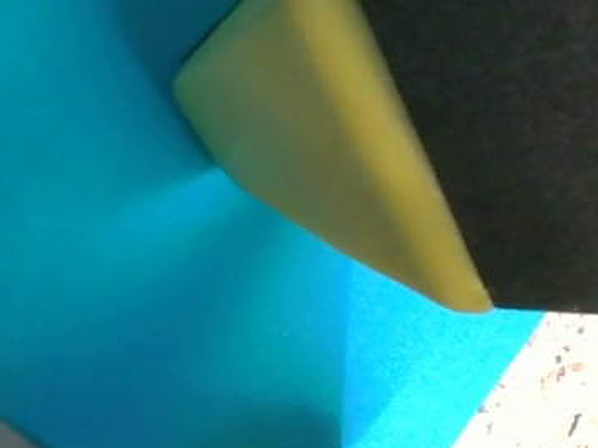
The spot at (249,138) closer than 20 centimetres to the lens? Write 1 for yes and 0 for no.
1

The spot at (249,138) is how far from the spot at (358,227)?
Looks like 1.5 centimetres.

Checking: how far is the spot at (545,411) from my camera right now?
Close to 12.8 centimetres.

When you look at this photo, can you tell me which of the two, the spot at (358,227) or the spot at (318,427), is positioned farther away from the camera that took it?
Farther: the spot at (318,427)

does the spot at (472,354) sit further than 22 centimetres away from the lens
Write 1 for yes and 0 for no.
0

